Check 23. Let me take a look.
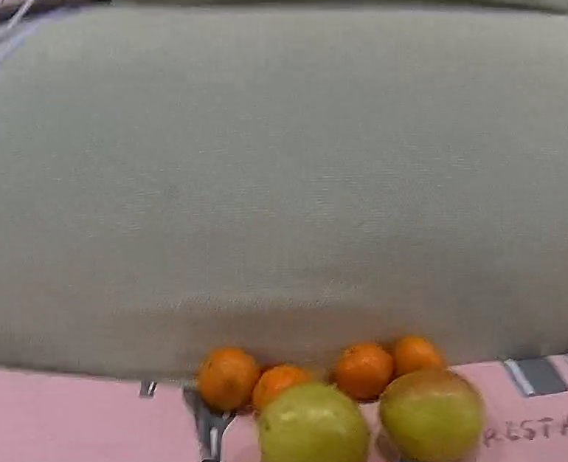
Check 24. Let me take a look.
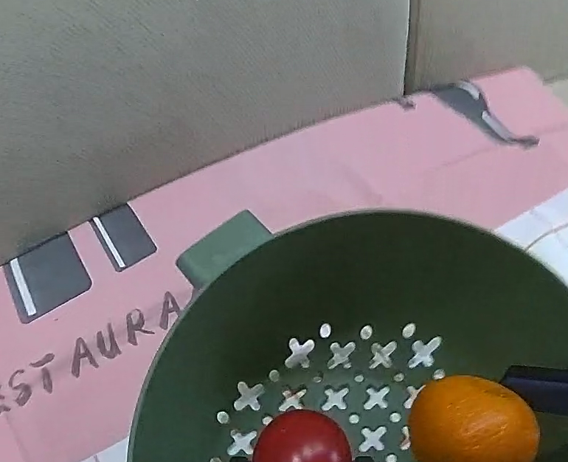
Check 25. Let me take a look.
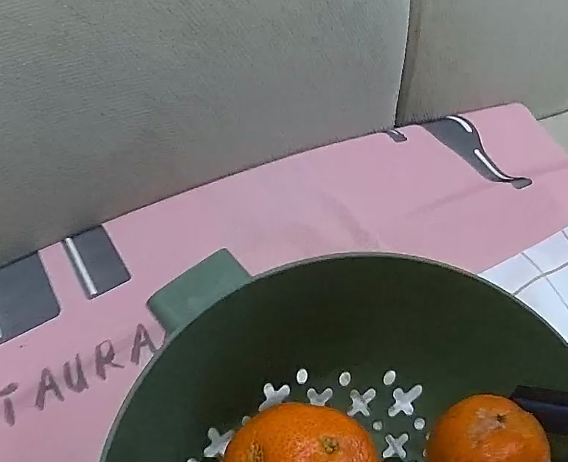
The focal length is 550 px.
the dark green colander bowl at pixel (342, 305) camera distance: 0.21 meters
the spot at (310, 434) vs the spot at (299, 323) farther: the spot at (299, 323)
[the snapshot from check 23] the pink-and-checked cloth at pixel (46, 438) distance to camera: 0.34 meters
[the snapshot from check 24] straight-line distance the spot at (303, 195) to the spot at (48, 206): 0.15 meters
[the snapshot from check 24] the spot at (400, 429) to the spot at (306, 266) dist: 0.09 meters
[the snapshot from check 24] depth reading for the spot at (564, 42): 0.45 meters
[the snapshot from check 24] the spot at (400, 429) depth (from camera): 0.24 meters
